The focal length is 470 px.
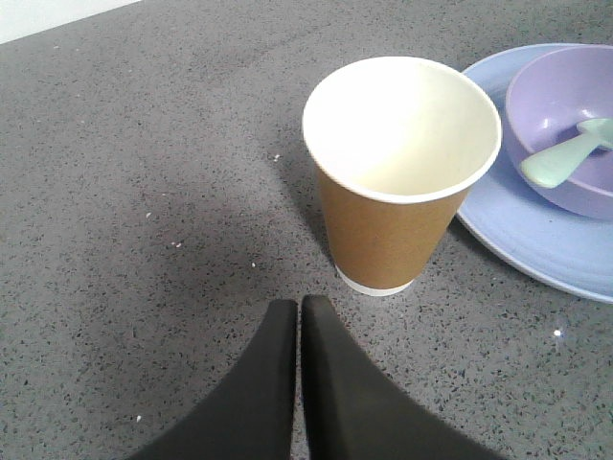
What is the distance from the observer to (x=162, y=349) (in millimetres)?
296

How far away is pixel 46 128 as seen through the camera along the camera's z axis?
414mm

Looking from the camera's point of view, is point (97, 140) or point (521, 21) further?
point (521, 21)

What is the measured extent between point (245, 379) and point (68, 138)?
1.265 ft

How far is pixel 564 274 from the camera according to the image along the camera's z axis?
279 millimetres

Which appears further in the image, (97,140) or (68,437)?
(97,140)

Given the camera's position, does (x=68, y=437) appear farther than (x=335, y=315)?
Yes

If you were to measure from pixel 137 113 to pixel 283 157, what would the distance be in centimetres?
14.3

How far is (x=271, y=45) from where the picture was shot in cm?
45.4

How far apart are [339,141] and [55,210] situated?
0.239 m

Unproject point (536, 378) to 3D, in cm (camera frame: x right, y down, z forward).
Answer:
(13.8, 9.5, 26.9)

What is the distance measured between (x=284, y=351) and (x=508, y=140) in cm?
27.0

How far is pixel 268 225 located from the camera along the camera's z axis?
13.42 inches

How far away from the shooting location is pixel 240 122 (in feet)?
1.317

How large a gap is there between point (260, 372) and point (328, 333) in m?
0.019

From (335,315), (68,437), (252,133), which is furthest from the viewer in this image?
(252,133)

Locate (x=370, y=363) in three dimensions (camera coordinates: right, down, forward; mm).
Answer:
(14, 28, 86)

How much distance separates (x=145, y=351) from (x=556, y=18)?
45.4 centimetres

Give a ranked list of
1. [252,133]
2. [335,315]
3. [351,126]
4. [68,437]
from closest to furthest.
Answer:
[335,315] < [351,126] < [68,437] < [252,133]

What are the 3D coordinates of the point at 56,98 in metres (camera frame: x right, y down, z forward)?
(-0.218, -0.104, 0.436)

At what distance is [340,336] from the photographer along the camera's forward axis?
0.094 m

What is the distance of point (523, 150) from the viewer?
0.294 meters

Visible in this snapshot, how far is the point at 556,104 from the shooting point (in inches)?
13.87
